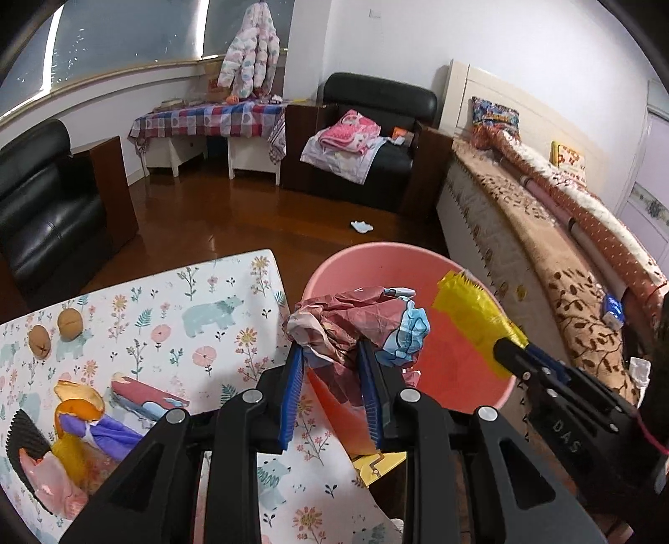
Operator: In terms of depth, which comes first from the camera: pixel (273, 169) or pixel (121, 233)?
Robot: Pixel (121, 233).
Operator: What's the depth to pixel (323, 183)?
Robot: 1.41 m.
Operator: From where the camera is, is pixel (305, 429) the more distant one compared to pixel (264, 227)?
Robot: No.
